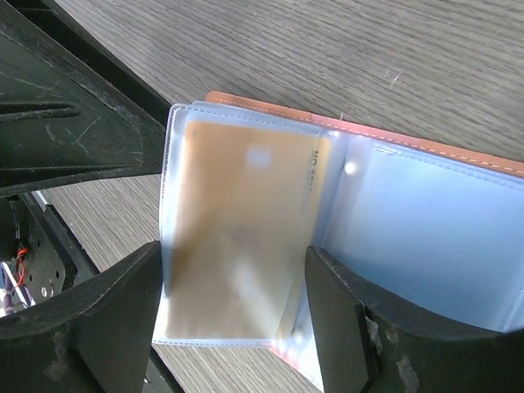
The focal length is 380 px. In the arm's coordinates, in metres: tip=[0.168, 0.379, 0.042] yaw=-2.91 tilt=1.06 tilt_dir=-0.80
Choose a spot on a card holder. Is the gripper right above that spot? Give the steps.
Card holder: at (462, 236)
Spot straight below the gripper: (230, 253)
Error right in the image ~ 0.075 m
Error up in the image ~ 0.011 m
Image right, in the arm's axes = (cos(yaw), sin(yaw)) = (cos(-2.91), sin(-2.91)) = (-0.973, -0.230)
Image up, in the arm's axes = (-sin(yaw), cos(yaw)) = (0.230, -0.973)
Move = error right * image right + error up * image up = 0.075 * (-0.973, -0.230) + 0.011 * (0.230, -0.973) = (-0.070, -0.028) m
Goal = tip + move = (0.168, 0.379) + (-0.070, -0.028) = (0.098, 0.351) m
Length of the move = sqrt((-0.070)**2 + (-0.028)**2) = 0.075 m
Lined up (within 0.02 m)? 0.075 >= 0.02, so no
